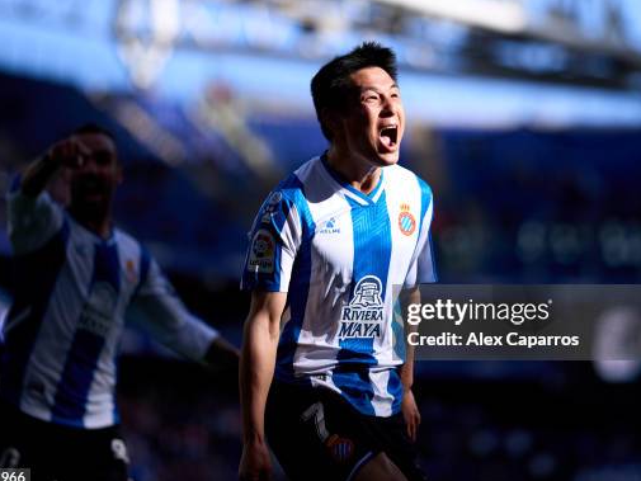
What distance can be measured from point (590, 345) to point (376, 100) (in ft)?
16.3

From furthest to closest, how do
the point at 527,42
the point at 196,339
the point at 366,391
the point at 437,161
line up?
the point at 437,161
the point at 527,42
the point at 196,339
the point at 366,391

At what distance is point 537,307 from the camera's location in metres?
10.3

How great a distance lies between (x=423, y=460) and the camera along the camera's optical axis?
164ft

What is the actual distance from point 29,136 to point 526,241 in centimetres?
1283

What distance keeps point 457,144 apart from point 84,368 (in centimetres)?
4938

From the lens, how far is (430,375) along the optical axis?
191 feet

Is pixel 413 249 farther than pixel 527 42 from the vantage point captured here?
No

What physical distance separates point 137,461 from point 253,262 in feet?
120

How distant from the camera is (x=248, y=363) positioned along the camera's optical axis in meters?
7.19

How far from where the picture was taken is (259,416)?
709 centimetres

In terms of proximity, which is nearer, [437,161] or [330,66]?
[330,66]

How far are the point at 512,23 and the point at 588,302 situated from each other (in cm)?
2539

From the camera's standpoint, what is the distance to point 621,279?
5575 cm

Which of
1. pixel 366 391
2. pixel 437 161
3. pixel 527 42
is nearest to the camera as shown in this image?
pixel 366 391

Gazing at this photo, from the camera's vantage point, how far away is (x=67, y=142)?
9.27 meters

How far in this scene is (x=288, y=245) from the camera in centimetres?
740

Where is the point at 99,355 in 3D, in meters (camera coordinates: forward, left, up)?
(10.42, 1.00, -0.52)

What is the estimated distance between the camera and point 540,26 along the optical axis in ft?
151

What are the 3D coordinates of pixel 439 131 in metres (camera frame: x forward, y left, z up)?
(59.49, -3.07, 2.81)

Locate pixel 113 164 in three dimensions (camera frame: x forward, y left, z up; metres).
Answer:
(10.41, 0.93, 0.34)

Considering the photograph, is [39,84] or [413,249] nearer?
[413,249]

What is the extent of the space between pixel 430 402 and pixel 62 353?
1867 inches
